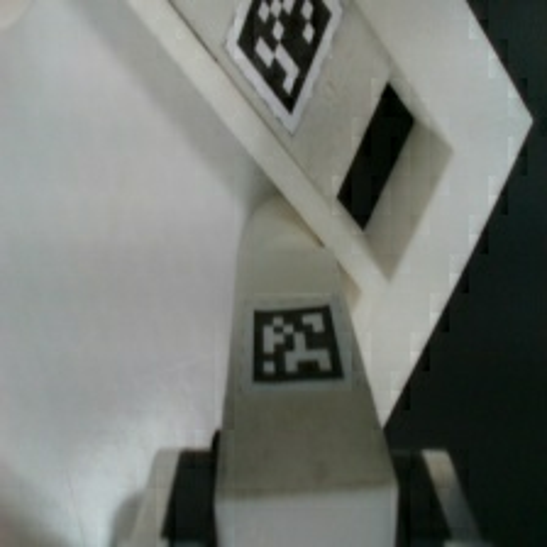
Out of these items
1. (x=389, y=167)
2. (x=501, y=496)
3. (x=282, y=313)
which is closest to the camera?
(x=282, y=313)

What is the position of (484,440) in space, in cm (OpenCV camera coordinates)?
(10.0, 4.7, 18.7)

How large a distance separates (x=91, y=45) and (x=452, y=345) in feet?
0.527

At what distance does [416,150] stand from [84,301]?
13.1 centimetres

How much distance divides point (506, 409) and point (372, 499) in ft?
0.507

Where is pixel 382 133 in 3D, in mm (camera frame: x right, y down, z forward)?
(41, -30, 151)

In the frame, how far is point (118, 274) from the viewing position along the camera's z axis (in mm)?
149

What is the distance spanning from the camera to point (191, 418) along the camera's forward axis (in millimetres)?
165

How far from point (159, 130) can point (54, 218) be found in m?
0.043

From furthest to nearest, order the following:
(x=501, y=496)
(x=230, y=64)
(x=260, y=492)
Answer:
(x=501, y=496) > (x=230, y=64) > (x=260, y=492)

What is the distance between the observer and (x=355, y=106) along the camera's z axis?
0.390 feet

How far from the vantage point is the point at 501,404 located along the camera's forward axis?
0.184 metres

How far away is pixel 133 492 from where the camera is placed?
6.69 inches

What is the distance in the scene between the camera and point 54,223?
142mm

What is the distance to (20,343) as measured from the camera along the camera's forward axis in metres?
0.151

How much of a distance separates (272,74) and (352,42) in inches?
0.97

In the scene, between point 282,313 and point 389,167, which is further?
point 389,167

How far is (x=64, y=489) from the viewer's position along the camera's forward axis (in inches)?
6.56

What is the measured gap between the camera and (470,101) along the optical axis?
0.122 meters

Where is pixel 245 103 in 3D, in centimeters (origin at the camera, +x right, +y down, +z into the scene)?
(-1.0, -2.8, 11.6)

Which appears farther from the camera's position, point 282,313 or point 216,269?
point 216,269

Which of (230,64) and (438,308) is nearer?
(230,64)

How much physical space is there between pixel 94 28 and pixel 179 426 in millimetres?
93
